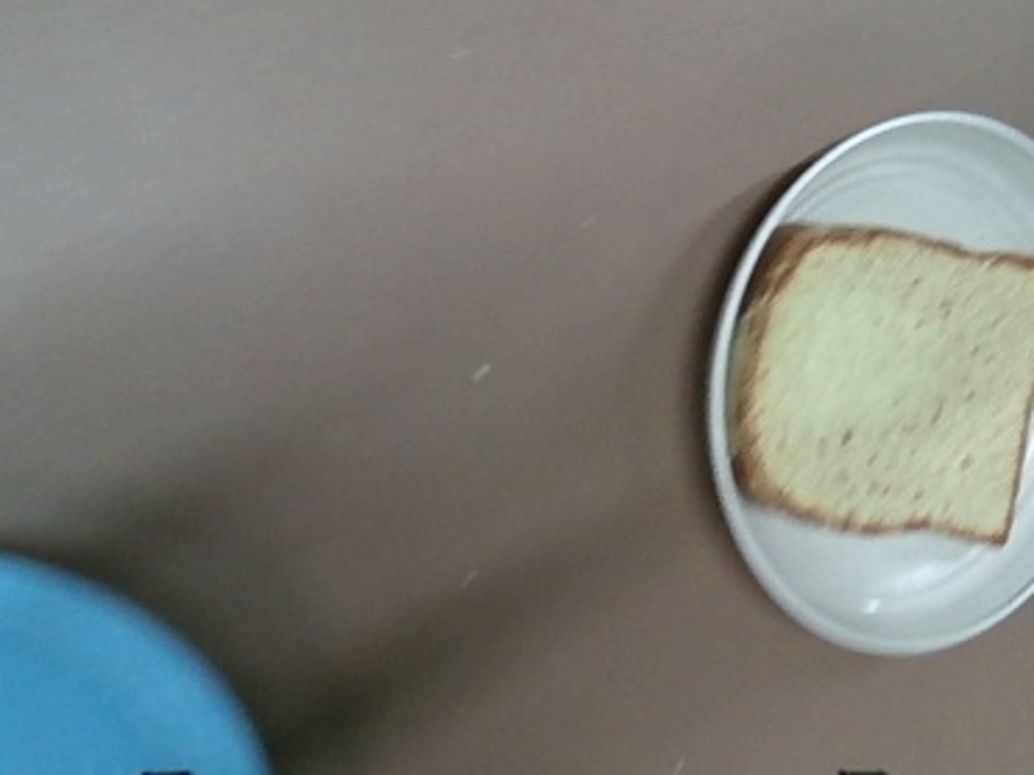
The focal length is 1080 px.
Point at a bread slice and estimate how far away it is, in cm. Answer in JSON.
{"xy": [893, 347], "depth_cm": 39.0}
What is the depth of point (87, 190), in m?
0.293
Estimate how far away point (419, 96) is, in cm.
33.0
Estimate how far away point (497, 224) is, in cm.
34.5
